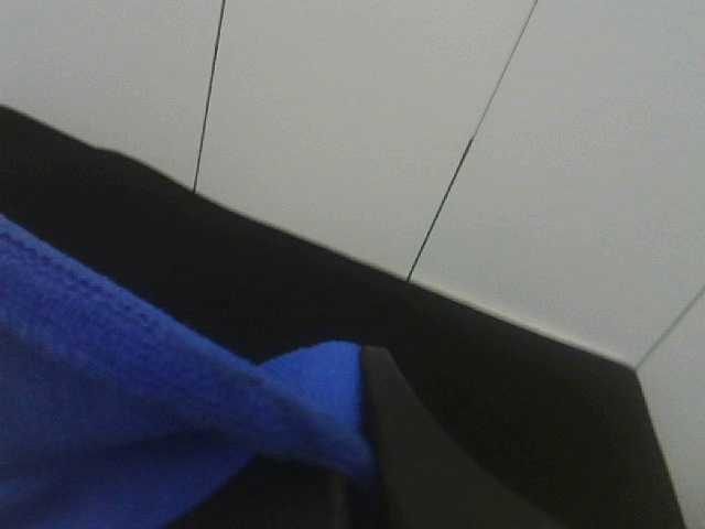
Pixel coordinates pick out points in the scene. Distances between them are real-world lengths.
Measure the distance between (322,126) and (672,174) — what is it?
493mm

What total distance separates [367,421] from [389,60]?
73.7 cm

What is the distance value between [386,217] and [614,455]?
1.542ft

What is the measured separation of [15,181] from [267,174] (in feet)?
1.208

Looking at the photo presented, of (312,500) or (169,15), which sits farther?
(169,15)

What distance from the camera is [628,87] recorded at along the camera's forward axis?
704mm

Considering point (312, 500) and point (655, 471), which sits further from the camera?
point (655, 471)

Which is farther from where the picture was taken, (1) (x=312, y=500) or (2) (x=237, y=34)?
(2) (x=237, y=34)

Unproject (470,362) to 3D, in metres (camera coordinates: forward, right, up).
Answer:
(0.819, 0.175, -0.173)

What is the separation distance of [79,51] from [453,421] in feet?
2.585

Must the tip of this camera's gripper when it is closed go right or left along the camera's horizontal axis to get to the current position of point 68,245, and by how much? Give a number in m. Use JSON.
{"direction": "left", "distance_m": 0.384}

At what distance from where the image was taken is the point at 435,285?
0.940m

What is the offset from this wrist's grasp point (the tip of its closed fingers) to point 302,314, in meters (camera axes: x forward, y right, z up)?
(0.667, -0.073, -0.068)

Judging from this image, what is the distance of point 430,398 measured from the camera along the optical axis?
731mm

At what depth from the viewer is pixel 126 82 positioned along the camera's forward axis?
886mm

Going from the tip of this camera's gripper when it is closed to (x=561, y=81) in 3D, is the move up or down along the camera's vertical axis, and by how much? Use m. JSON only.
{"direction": "up", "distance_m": 0.246}

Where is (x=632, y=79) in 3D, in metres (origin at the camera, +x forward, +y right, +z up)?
(0.698, 0.351, 0.208)

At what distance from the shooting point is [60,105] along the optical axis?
3.079 feet

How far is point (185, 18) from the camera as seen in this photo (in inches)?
31.66

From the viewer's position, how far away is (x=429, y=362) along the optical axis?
79.0cm

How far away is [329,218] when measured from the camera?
3.054 feet

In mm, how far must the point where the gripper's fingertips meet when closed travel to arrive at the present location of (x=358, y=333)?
679

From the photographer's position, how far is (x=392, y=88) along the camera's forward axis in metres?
0.791

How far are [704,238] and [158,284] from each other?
75.8 cm

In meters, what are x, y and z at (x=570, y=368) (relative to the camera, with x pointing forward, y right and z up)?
(0.883, 0.346, -0.196)
